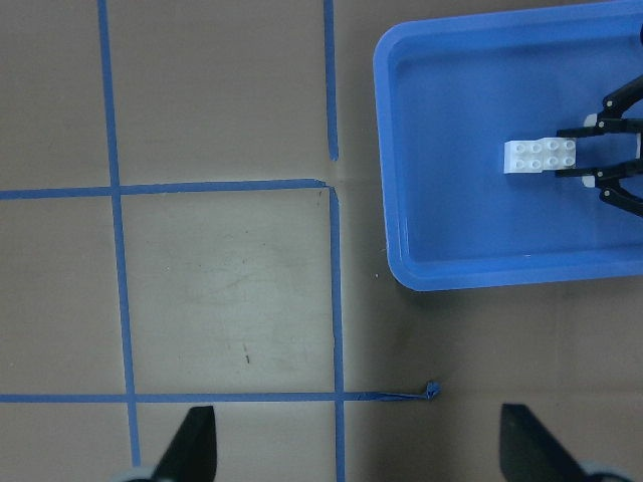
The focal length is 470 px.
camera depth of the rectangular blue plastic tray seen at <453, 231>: 498 mm.
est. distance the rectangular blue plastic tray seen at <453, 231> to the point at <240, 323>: 255 mm.
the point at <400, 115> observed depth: 487 mm.
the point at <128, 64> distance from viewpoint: 499 mm.
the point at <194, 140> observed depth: 503 mm.
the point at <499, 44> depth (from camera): 471 mm.
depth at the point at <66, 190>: 517 mm.
